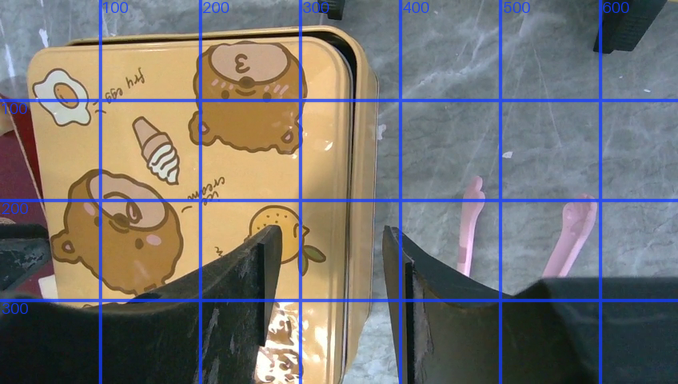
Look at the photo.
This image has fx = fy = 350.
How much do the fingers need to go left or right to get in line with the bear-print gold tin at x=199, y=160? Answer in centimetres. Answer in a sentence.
Laterally, the bear-print gold tin at x=199, y=160 lies away from the gripper tips by 6.8 cm left.

